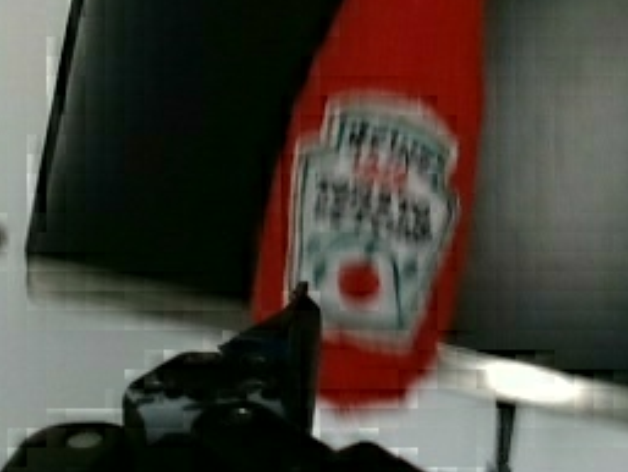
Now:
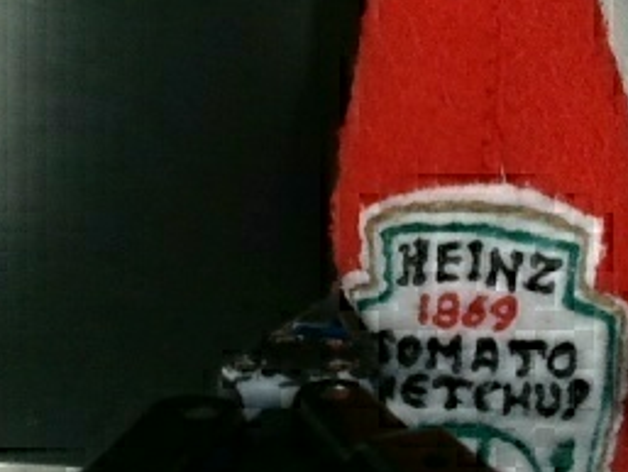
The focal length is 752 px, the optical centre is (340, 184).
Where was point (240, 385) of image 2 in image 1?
on the gripper
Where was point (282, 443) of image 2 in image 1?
on the gripper
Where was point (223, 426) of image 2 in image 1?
on the gripper
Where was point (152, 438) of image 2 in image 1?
on the gripper
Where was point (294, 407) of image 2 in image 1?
on the gripper
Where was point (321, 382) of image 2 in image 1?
on the gripper
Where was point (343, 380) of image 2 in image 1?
on the gripper
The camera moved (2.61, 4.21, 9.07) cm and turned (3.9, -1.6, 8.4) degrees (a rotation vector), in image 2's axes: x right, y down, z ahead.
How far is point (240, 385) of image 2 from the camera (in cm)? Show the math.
Same point in image 1: it moves with the camera, so can't triangulate
Estimated depth ≈ 11.5 cm
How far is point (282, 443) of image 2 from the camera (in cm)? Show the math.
Same point in image 1: it moves with the camera, so can't triangulate
Estimated depth ≈ 10.6 cm
